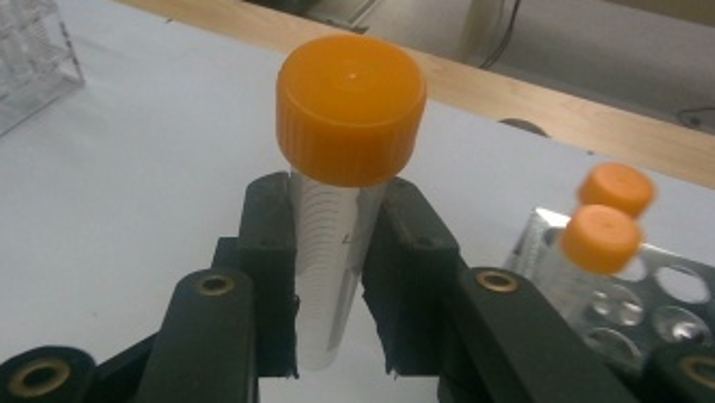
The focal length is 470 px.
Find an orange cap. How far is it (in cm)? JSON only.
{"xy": [601, 240], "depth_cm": 14.0}
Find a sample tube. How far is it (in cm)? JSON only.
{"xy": [349, 85], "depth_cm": 5.4}
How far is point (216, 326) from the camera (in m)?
0.064
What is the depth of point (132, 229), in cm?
30.3
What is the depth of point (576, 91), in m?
1.544
